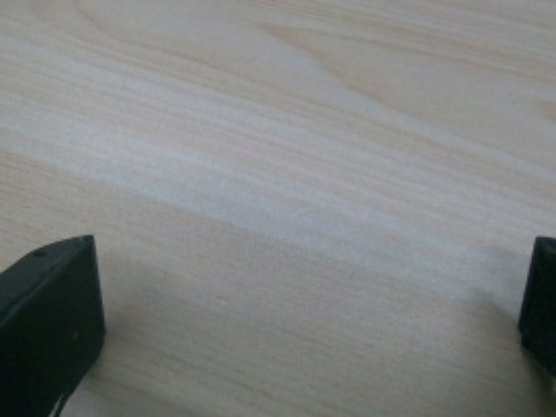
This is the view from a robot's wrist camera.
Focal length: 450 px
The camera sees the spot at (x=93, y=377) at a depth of 3.7 inches.
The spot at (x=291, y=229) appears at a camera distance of 4.4 inches.
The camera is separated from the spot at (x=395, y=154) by 4.8 inches.
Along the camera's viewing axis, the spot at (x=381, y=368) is 3.8 inches out.
